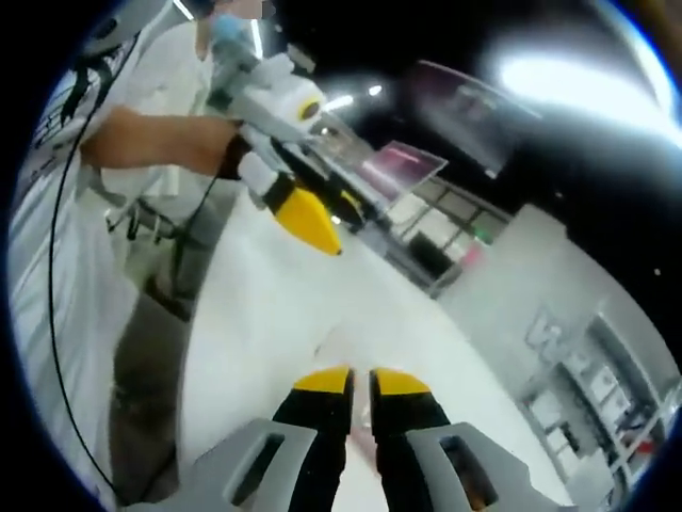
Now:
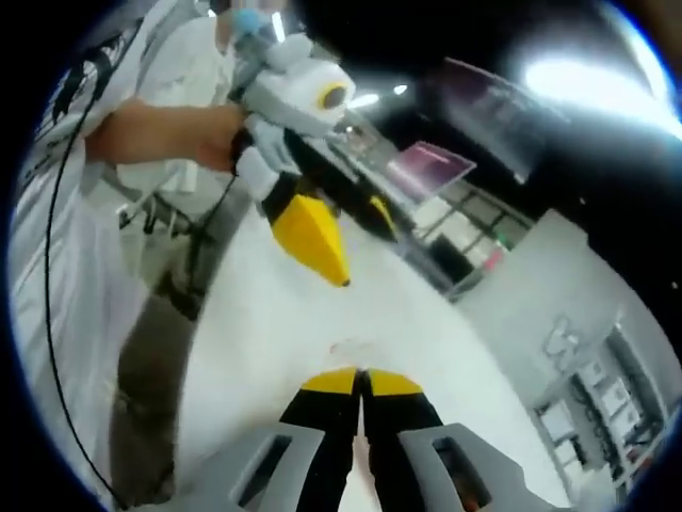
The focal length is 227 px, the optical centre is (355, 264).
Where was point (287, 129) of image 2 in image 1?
[272, 137]
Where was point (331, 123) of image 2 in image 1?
[306, 129]
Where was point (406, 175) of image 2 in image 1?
[381, 174]
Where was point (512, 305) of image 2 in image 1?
[492, 298]
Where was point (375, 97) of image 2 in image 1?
[350, 99]
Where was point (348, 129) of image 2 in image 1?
[324, 131]
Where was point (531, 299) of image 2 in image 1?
[511, 291]
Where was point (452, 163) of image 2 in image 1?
[423, 162]
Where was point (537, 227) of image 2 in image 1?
[515, 221]
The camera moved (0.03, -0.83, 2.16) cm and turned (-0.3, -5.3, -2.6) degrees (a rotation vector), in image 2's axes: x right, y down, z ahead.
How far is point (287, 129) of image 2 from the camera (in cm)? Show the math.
Same point in image 1: (272, 137)
Lens distortion: too large to triangulate
Estimated depth ≈ 15.9 cm
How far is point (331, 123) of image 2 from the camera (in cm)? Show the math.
Same point in image 1: (306, 129)
Lens distortion: too large to triangulate
Estimated depth ≈ 18.0 cm
